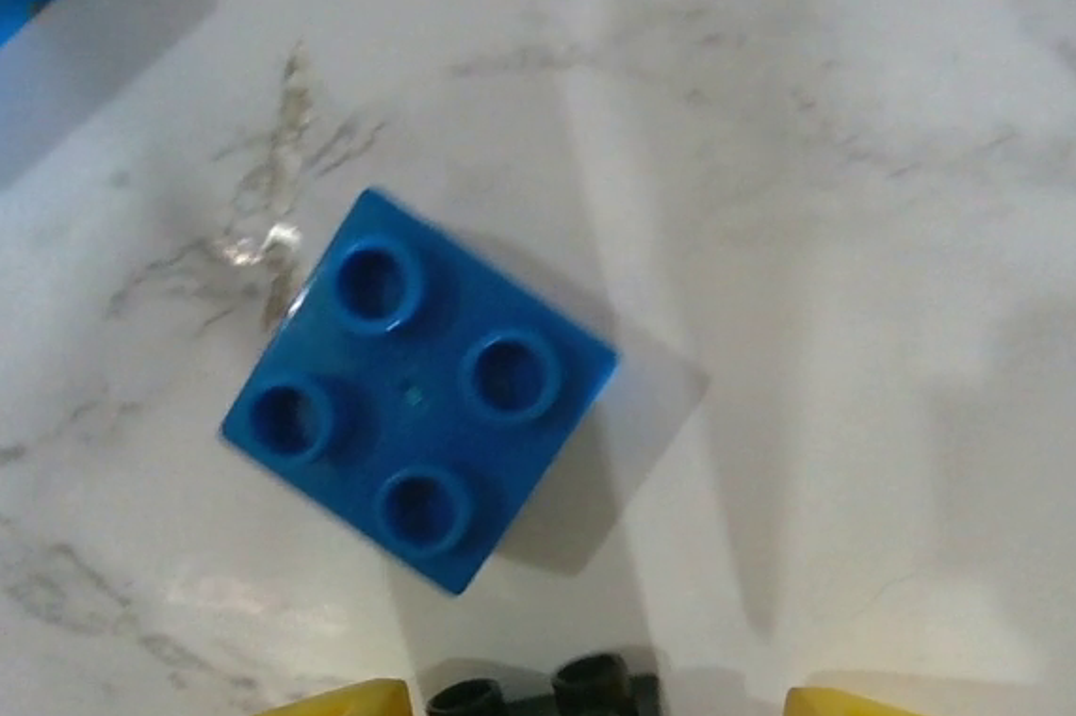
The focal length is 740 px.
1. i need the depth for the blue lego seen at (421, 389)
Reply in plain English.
The depth of the blue lego seen at (421, 389) is 7.4 centimetres.
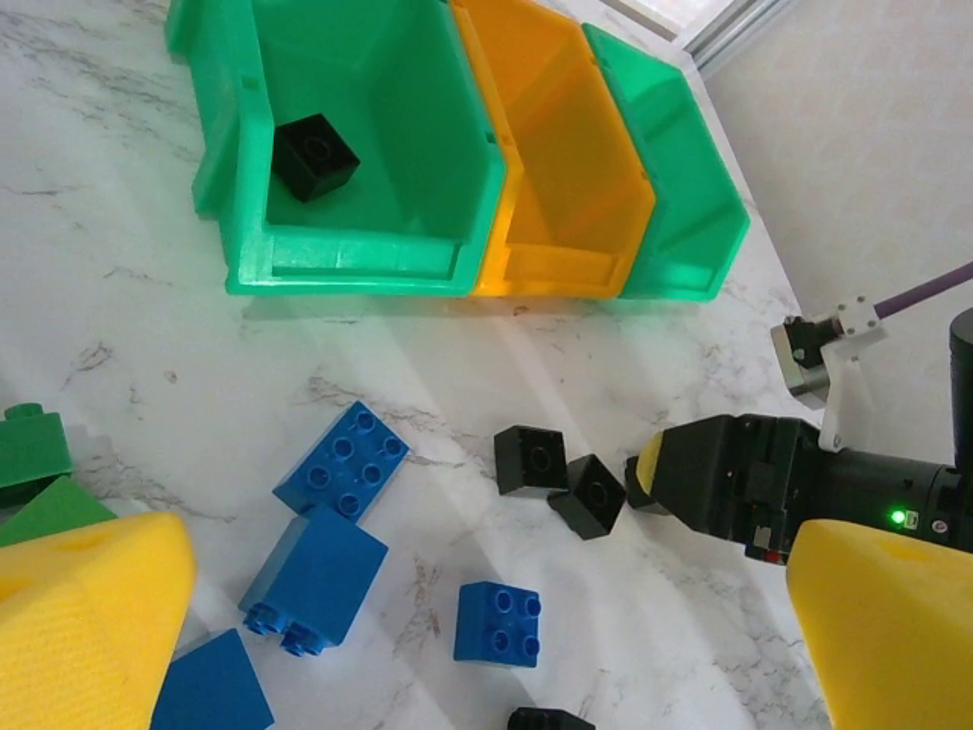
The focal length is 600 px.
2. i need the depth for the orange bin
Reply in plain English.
The depth of the orange bin is 39.0 centimetres.
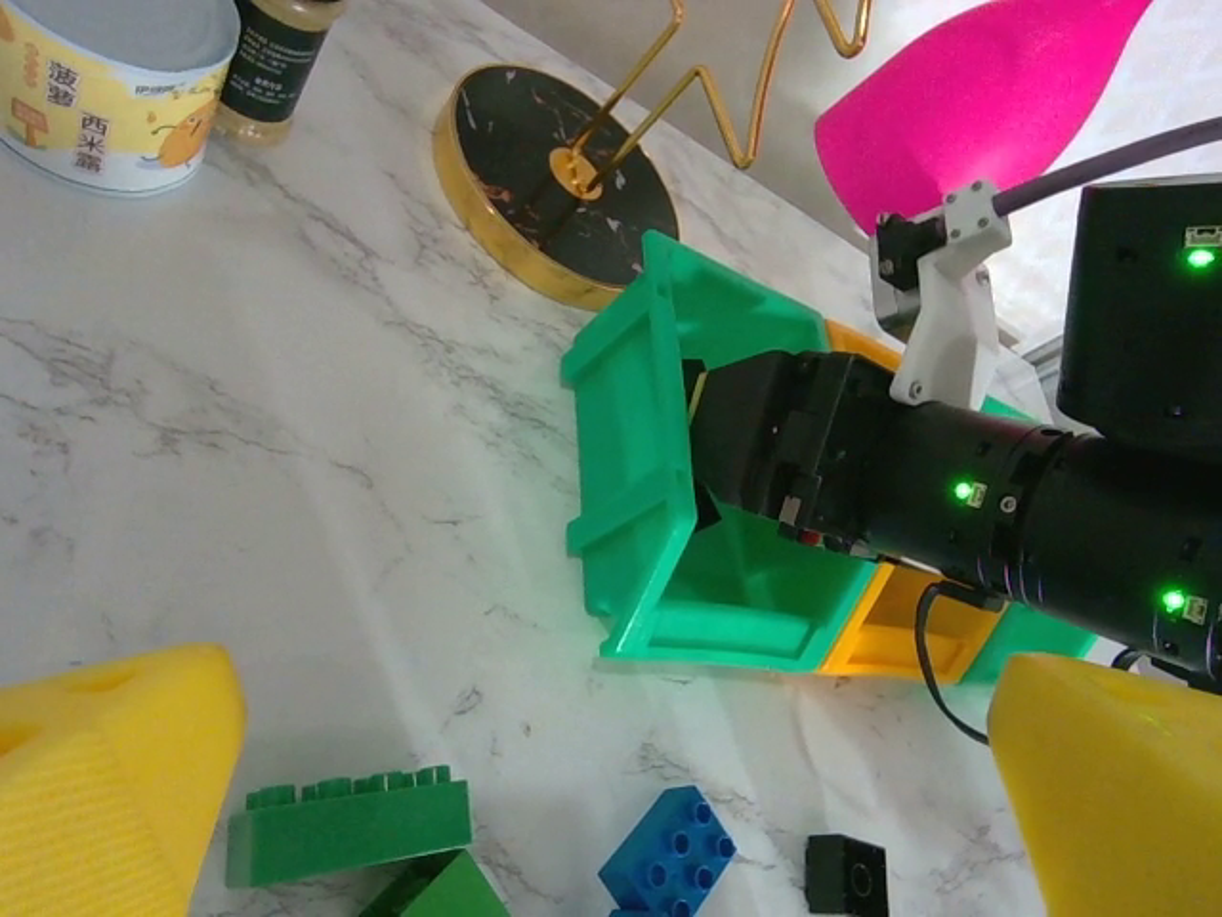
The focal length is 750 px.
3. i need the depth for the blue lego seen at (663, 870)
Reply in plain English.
The depth of the blue lego seen at (663, 870) is 27.3 centimetres.
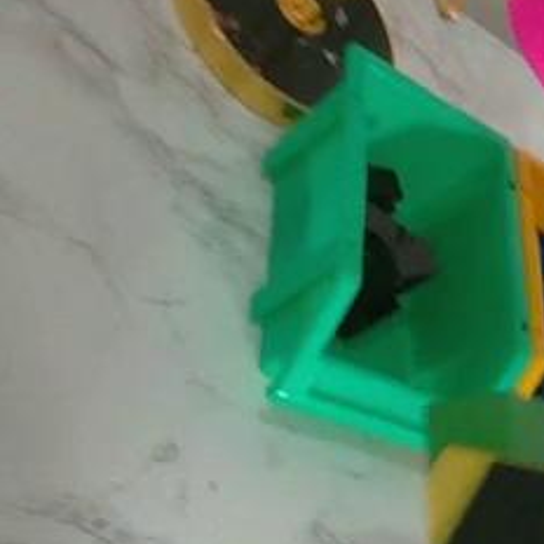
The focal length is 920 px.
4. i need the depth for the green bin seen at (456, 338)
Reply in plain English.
The depth of the green bin seen at (456, 338) is 49.0 centimetres.
